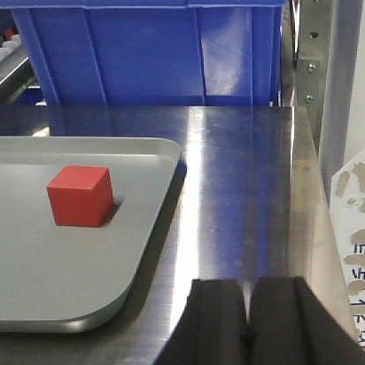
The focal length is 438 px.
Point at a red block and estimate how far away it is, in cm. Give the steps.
Pixel: (79, 195)
Edges: (49, 196), (112, 196)
Size in pixels = 112 − 49 = 63 px
Real size ≈ 4.6 cm
Distance from the camera = focal length × real size ÷ size in pixels = 438 × 4.6 ÷ 63 = 32.0 cm
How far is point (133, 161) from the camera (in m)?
0.43
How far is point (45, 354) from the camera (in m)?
0.24
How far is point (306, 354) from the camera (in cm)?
8.3
